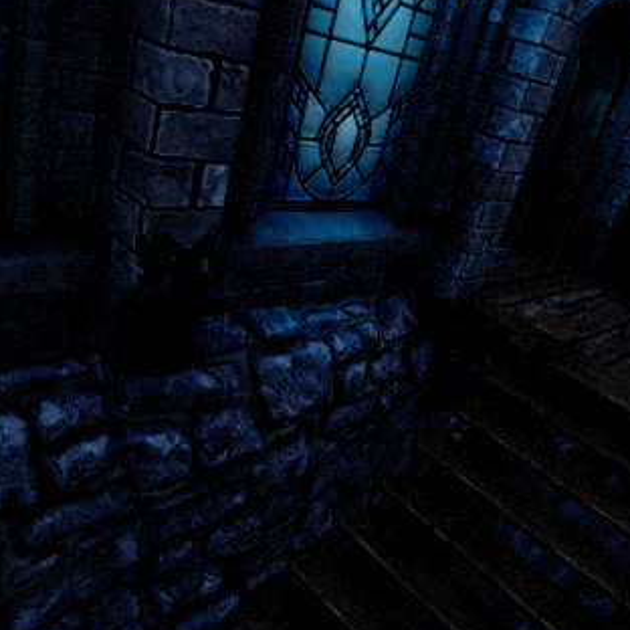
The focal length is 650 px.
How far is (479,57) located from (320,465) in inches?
131

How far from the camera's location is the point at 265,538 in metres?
4.70

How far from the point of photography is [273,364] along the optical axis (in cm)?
429

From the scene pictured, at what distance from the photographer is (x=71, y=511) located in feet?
11.4

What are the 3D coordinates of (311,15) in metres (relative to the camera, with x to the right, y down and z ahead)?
(0.00, -1.77, 3.79)

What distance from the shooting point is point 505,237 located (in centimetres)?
784

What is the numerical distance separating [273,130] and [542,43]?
88.8 inches

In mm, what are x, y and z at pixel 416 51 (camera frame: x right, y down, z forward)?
(743, -1881, 4503)

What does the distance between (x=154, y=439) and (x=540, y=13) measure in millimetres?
3974

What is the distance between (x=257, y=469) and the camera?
13.9 ft

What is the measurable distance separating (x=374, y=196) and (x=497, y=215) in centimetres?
116

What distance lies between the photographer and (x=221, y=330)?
4.25m

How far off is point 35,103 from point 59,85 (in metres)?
0.20

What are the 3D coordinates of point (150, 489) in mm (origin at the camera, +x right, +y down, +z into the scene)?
(-903, 981, 3802)

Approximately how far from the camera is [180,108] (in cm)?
297

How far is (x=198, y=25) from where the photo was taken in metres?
2.84

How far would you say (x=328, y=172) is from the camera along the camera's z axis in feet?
14.8

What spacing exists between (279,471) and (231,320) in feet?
3.55
